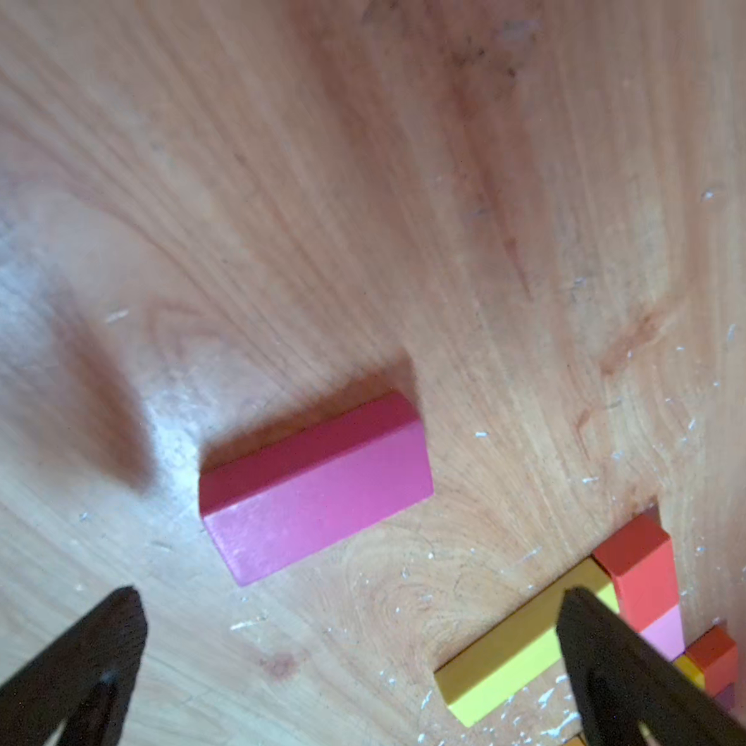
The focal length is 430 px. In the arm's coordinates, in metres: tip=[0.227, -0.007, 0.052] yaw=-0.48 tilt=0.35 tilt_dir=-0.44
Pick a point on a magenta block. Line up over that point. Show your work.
Magenta block: at (285, 502)
Spot straight below the gripper: (318, 528)
Gap right in the picture ≈ -0.008 m
Gap up in the picture ≈ 0.011 m
Picture right, in the arm's axes = (cos(yaw), sin(yaw)) = (cos(-0.48), sin(-0.48)) = (0.887, -0.462)
Picture up, in the arm's axes = (-sin(yaw), cos(yaw)) = (0.462, 0.887)
Move = gap right × picture right + gap up × picture up = -0.008 × (0.887, -0.462) + 0.011 × (0.462, 0.887) = (-0.002, 0.013) m
New position = tip + move = (0.227, -0.007) + (-0.002, 0.013) = (0.225, 0.006) m
Distance to move = √((-0.002)² + 0.013²) = 0.013 m
Already lined up (within 0.02 m)? 0.013 < 0.02, so yes
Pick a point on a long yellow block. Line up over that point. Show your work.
Long yellow block: at (503, 660)
Spot straight below the gripper: (318, 528)
Gap right in the picture ≈ 0.082 m
Gap up in the picture ≈ -0.103 m
Picture right, in the arm's axes = (cos(yaw), sin(yaw)) = (cos(-0.48), sin(-0.48)) = (0.887, -0.462)
Picture up, in the arm's axes = (-sin(yaw), cos(yaw)) = (0.462, 0.887)
Move = gap right × picture right + gap up × picture up = 0.082 × (0.887, -0.462) + (-0.103) × (0.462, 0.887) = (0.025, -0.129) m
New position = tip + move = (0.227, -0.007) + (0.025, -0.129) = (0.252, -0.136) m
Distance to move = √(0.025² + (-0.129)²) = 0.131 m
Already lined up (within 0.02 m)? 0.131 ≥ 0.02, so no
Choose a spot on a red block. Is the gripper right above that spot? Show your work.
Red block: at (634, 555)
Spot straight below the gripper: (318, 528)
Gap right in the picture ≈ 0.144 m
Gap up in the picture ≈ -0.066 m
Picture right, in the arm's axes = (cos(yaw), sin(yaw)) = (cos(-0.48), sin(-0.48)) = (0.887, -0.462)
Picture up, in the arm's axes = (-sin(yaw), cos(yaw)) = (0.462, 0.887)
Move = gap right × picture right + gap up × picture up = 0.144 × (0.887, -0.462) + (-0.066) × (0.462, 0.887) = (0.097, -0.125) m
New position = tip + move = (0.227, -0.007) + (0.097, -0.125) = (0.324, -0.132) m
Distance to move = √(0.097² + (-0.125)²) = 0.158 m
Lined up (within 0.02 m)? 0.158 ≥ 0.02, so no
